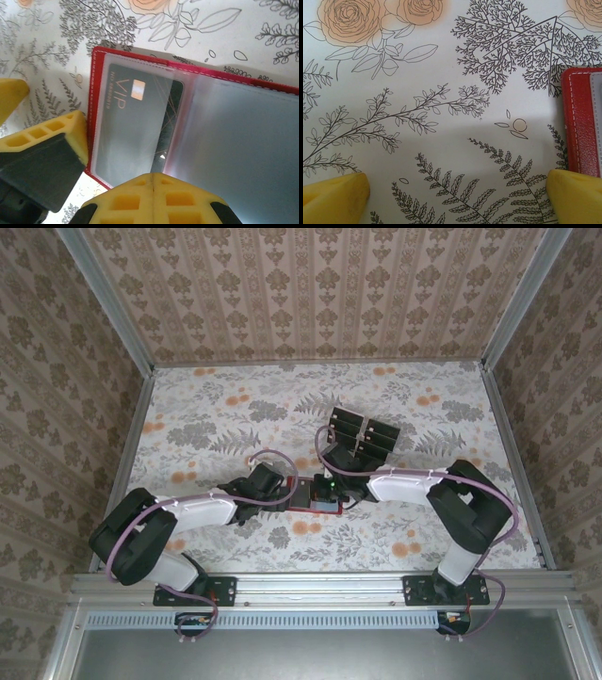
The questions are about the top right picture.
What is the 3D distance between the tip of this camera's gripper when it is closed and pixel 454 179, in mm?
2

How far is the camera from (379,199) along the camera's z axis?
9.4 centimetres

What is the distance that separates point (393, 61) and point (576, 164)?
0.110 meters

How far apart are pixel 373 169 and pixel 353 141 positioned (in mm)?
19

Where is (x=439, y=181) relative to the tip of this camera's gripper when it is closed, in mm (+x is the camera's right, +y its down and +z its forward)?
(-10, 2, 1)

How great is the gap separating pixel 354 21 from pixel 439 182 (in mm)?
104

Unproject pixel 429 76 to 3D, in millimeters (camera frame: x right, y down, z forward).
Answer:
(-14, -20, 102)

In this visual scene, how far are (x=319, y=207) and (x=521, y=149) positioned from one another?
0.090 metres

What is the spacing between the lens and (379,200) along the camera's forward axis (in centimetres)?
9.4

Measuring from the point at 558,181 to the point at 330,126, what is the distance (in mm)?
120

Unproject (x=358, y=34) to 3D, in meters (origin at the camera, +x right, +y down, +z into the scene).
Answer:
(-0.056, -0.046, 0.105)

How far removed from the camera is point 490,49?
0.103 metres

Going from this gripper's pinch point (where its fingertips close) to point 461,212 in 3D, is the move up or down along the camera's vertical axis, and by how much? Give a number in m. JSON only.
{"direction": "down", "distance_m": 0.017}

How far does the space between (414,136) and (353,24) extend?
0.075 m

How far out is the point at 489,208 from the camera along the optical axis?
0.093 metres

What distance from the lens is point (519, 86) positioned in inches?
3.96

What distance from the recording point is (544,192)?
0.307 ft

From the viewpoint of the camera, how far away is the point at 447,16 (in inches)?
4.17

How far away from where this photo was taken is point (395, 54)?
0.339 ft

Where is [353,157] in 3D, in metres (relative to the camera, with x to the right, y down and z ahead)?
(-0.054, 0.024, 0.097)

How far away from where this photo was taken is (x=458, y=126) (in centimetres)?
9.8

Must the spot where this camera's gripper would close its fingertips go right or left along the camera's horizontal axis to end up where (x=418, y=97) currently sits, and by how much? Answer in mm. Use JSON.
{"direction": "left", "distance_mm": 22}
